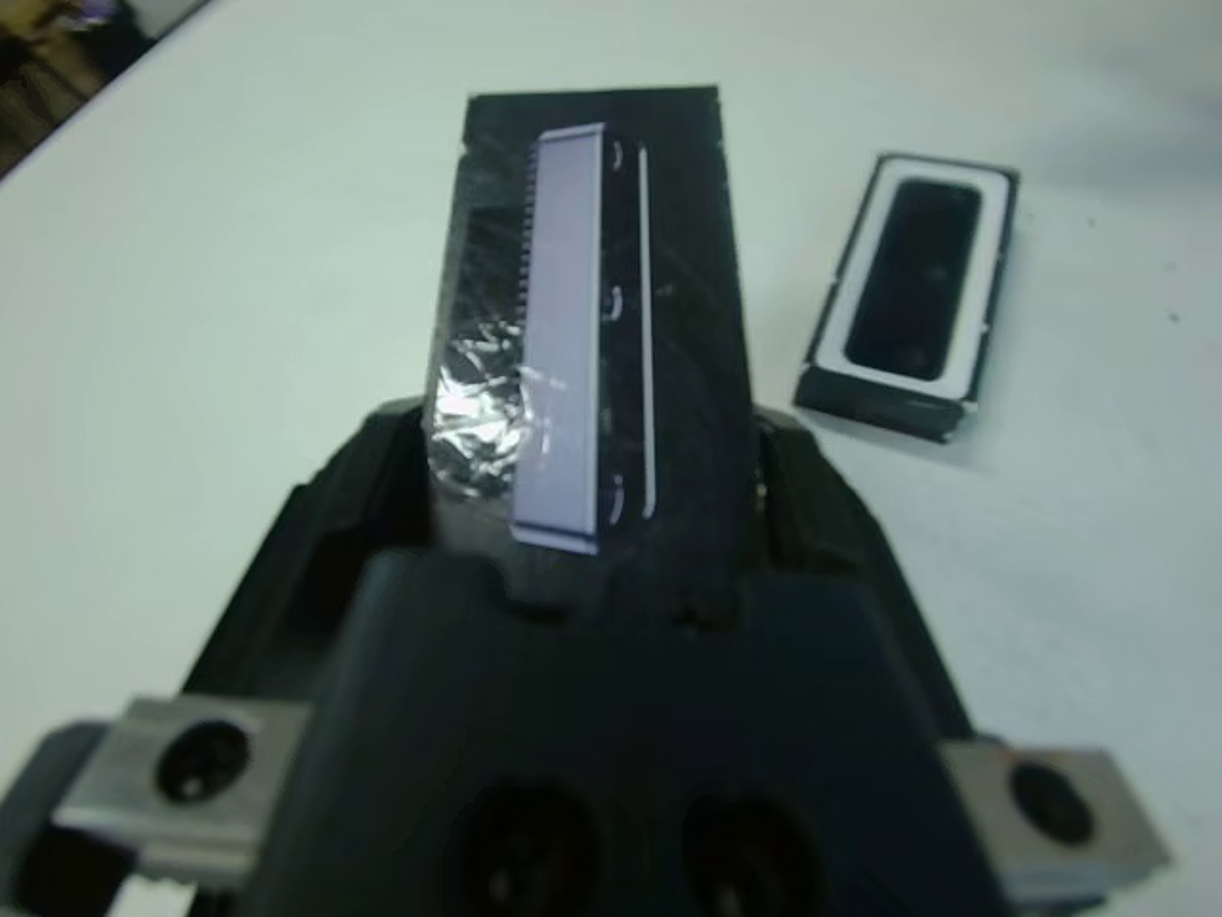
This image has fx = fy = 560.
**Report the point-to-point distance between the box at <860, 268> and the lid at <583, 325>. Report lengths in centimeters.**
approximately 14.4 centimetres

**More than 9.3 centimetres wide: is that true of the lid at <583, 325>?**
nope

